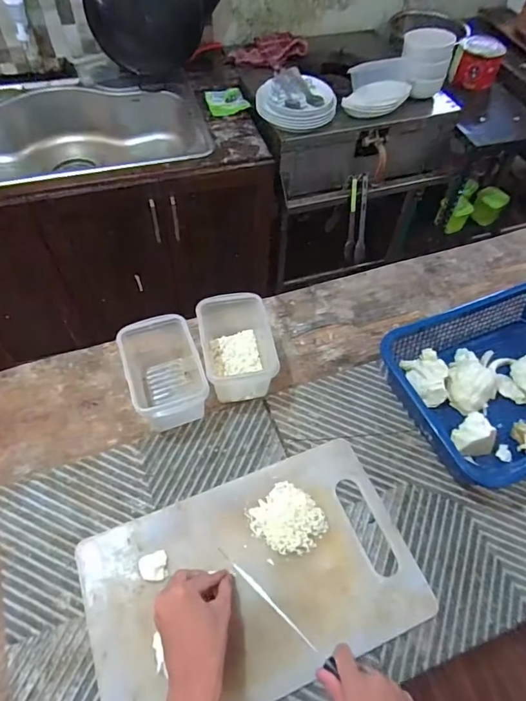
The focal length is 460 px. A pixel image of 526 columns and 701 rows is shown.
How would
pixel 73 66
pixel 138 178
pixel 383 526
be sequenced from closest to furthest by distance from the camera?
pixel 383 526
pixel 138 178
pixel 73 66

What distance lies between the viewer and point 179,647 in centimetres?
45.7

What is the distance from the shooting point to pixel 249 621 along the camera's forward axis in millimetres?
550

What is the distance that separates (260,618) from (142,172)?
44.32 inches

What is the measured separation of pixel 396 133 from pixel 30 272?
1.184 meters

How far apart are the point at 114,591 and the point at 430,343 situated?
0.577m

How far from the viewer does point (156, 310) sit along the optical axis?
1.532 m

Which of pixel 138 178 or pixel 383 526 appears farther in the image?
pixel 138 178

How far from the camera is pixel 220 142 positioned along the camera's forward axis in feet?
4.237

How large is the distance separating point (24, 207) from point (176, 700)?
45.98 inches

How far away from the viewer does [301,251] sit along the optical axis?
1674mm

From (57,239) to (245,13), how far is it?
37.61 inches

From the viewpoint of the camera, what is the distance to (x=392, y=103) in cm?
129.1

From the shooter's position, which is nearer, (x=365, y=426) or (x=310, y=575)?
(x=310, y=575)

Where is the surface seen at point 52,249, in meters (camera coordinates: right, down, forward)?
(-0.613, -0.294, 1.326)

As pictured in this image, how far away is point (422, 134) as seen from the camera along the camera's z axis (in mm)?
1399

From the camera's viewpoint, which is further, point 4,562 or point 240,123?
point 240,123

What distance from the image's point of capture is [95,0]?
1263mm

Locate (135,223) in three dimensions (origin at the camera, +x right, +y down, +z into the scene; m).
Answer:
(-0.362, -0.362, 1.294)

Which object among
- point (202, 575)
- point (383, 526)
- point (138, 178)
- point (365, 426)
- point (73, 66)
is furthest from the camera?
point (73, 66)

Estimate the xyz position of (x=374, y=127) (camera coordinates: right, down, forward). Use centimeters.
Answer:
(32.6, -65.1, 132.7)

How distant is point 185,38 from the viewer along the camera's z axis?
1.385 metres

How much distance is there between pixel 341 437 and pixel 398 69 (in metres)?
1.116
